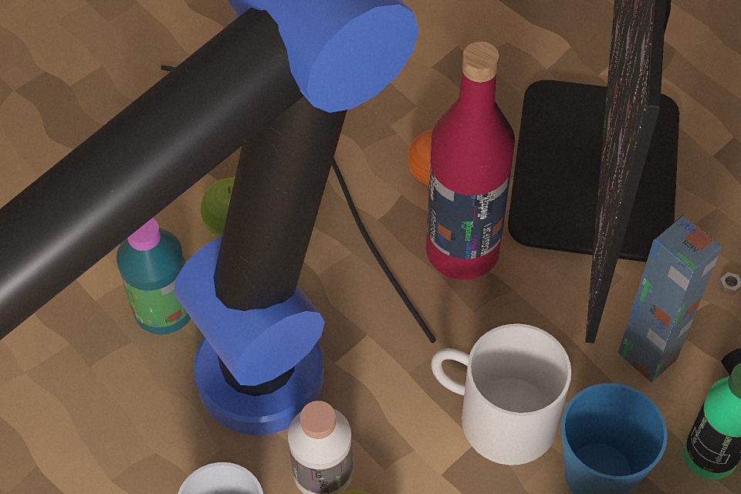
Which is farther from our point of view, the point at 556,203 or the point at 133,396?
the point at 556,203

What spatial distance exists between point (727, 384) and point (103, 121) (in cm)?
73.0

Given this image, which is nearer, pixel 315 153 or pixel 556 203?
pixel 315 153

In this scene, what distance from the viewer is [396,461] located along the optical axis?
1.239 m

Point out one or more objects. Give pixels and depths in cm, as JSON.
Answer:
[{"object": "cup", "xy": [610, 439], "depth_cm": 123.3}]

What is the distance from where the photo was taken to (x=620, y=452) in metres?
1.237

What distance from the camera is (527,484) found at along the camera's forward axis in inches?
48.24

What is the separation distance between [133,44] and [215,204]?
0.956 ft

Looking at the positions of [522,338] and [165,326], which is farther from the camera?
[165,326]

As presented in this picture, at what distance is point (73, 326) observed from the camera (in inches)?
51.95

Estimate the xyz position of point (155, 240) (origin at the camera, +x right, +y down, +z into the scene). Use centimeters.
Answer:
(-19.6, -0.6, 121.0)

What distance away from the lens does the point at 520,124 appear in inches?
56.75

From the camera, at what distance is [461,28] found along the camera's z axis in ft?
5.014

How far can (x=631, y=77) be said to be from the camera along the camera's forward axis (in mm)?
1058

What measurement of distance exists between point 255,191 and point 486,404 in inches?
11.58

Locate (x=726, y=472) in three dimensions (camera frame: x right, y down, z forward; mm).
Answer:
(327, 206, 1215)

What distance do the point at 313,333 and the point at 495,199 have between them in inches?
8.56

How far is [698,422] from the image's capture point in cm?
118.0
